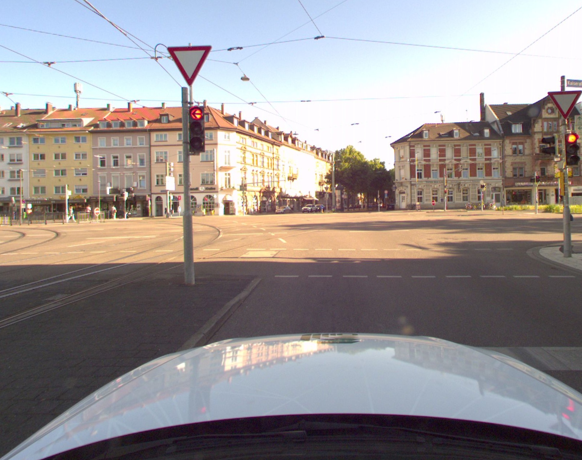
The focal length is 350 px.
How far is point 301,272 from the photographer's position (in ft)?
24.9

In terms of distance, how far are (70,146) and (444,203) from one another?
61.3 meters

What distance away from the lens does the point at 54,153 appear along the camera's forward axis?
61999mm

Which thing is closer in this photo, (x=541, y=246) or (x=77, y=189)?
(x=541, y=246)

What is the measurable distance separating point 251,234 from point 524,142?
55.9 metres

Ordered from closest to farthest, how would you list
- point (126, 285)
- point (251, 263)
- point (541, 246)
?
point (126, 285) < point (251, 263) < point (541, 246)

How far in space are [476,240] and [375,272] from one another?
7037mm

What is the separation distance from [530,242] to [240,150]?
54.8 m

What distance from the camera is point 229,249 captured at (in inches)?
446

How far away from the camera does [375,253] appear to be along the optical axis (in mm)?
9886

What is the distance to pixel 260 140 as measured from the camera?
68380mm

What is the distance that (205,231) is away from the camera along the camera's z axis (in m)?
18.7

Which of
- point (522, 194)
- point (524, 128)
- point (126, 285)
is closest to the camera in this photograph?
point (126, 285)

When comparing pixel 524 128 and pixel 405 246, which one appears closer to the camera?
pixel 405 246

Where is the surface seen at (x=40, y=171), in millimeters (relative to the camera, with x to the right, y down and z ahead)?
(-41308, -9938, 62391)

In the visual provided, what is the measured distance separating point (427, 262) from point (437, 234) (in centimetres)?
700

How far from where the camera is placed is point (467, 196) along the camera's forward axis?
58323 mm

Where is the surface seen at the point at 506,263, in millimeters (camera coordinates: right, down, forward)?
(5146, 799, 7973)

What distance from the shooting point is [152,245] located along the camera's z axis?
43.5ft

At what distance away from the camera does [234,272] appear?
761cm

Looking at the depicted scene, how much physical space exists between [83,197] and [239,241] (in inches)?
2302

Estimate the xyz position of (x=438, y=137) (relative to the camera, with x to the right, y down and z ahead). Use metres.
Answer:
(24.37, -15.05, 54.65)

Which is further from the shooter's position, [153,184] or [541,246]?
[153,184]
